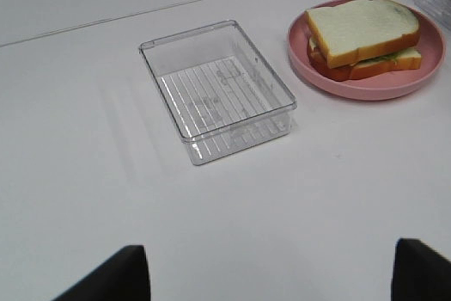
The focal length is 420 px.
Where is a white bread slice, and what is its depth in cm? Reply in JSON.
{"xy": [356, 30], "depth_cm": 54.5}
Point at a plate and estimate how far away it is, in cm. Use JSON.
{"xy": [393, 84], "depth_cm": 54.9}
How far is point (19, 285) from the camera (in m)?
0.380
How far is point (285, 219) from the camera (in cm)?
42.3
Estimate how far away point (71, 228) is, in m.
0.419
